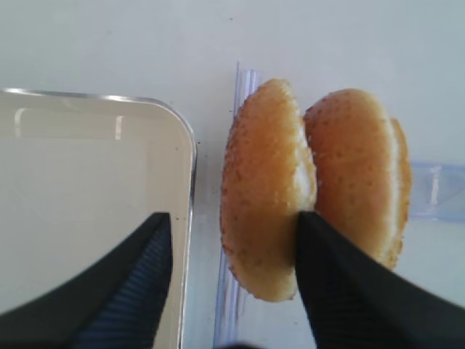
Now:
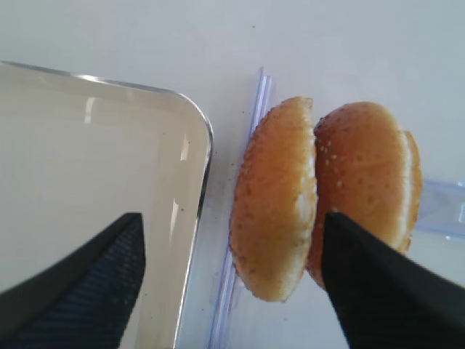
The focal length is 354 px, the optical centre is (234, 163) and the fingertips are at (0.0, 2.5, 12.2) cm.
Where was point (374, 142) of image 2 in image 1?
[355, 135]
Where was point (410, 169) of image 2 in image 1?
[396, 163]
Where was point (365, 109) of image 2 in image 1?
[347, 97]
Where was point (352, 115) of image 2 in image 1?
[333, 105]
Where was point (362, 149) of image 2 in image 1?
[341, 143]
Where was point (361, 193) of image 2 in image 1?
[342, 194]
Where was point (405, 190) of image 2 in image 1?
[391, 186]
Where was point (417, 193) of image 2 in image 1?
[406, 189]
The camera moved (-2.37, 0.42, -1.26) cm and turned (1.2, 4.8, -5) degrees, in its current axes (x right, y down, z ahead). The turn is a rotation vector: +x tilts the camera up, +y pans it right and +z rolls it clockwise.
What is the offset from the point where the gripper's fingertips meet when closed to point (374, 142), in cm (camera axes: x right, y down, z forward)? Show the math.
In image 1: (355, 135)
Lens distortion: small
Corrected for the turn = (355, 135) rotated by (-1.2, -4.8, 5) degrees = (324, 152)
Shift in x = 324 − 374 = -50 px
Pixels from centre = 324 − 234 = 90 px
Depth = (focal length × move right − pixels from centre × move ahead) ÷ shift = (354 × (-2.37) − 90 × (-1.26)) ÷ (-50) = (-838.98 − (-113.4)) ÷ (-50) = -725.58 ÷ (-50) = 14.5 cm
Right of the camera = (x − centre x) × depth ÷ focal length = (374 − 234) × 14.5 ÷ 354 = 5.7 cm
Down from the camera = (y − centre y) × depth ÷ focal length = (142 − 163) × 14.5 ÷ 354 = -0.9 cm
Offset = (right, down, depth) − fingertips = (5.7, -0.9, 14.5) − (0.0, 2.5, 12.2) = (5.7, -3.4, 2.3) cm
Is that point where the fingertips would close? no
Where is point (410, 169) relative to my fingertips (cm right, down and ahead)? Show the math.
In image 1: (396, 163)
Lens distortion: small
Corrected for the turn = (396, 163) rotated by (-1.2, -4.8, 5) degrees = (361, 183)
Shift in x = 361 − 410 = -49 px
Pixels from centre = 361 − 234 = 127 px
Depth = (focal length × move right − pixels from centre × move ahead) ÷ shift = (354 × (-2.37) − 127 × (-1.26)) ÷ (-49) = (-838.98 − (-160.02)) ÷ (-49) = -678.96 ÷ (-49) = 13.9 cm
Right of the camera = (x − centre x) × depth ÷ focal length = (410 − 234) × 13.9 ÷ 354 = 6.9 cm
Down from the camera = (y − centre y) × depth ÷ focal length = (169 − 163) × 13.9 ÷ 354 = 0.2 cm
Offset = (right, down, depth) − fingertips = (6.9, 0.2, 13.9) − (0.0, 2.5, 12.2) = (6.9, -2.3, 1.7) cm
Is that point where the fingertips would close? no
